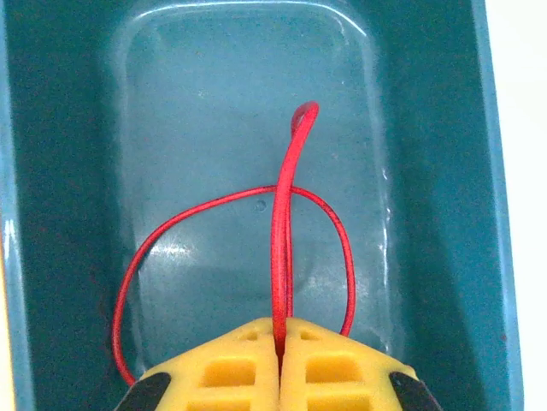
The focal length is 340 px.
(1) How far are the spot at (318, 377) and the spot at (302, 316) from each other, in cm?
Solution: Estimated: 10.1 cm.
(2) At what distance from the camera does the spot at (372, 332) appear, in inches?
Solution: 6.9 in from the camera.
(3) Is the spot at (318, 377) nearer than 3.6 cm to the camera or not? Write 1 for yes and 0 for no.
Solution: 0
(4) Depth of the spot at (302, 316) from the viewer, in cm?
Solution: Estimated at 17.1 cm.
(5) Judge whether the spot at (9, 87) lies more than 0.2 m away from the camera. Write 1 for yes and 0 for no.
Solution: 0
